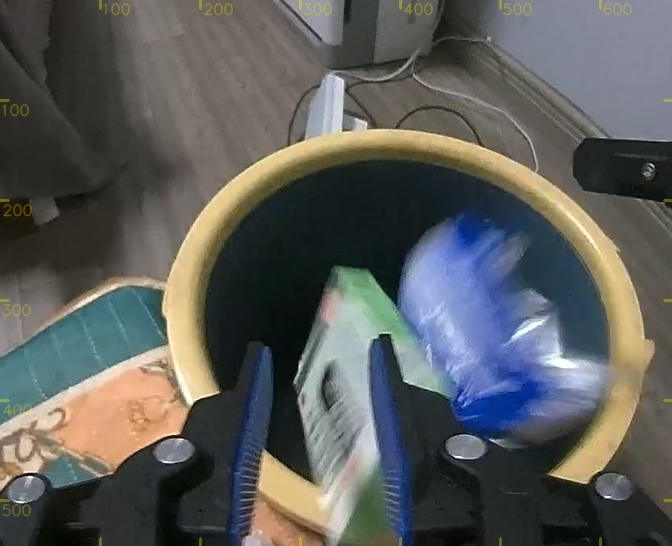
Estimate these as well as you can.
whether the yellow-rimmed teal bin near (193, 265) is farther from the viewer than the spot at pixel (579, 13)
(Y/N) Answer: N
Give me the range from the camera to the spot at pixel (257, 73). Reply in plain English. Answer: That's 33.5 inches.
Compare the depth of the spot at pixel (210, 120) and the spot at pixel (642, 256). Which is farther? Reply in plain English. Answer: The spot at pixel (210, 120) is the farther one.
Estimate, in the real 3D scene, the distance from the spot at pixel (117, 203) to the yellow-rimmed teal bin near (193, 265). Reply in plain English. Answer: It comes to 18.0 inches.
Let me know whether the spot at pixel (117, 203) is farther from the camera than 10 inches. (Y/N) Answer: Y
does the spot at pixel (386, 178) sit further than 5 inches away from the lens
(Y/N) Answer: Y
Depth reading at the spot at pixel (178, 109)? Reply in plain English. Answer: I'd say 30.5 inches.
